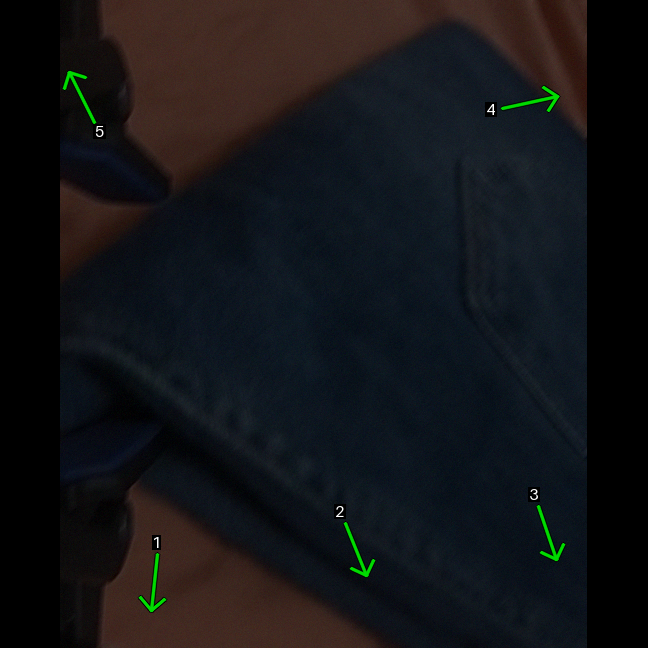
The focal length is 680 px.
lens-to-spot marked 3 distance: 189 mm
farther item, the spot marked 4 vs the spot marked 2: the spot marked 4
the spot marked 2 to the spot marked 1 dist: 59 mm
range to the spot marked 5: 82 mm
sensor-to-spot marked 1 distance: 154 mm
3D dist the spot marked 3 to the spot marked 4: 293 mm
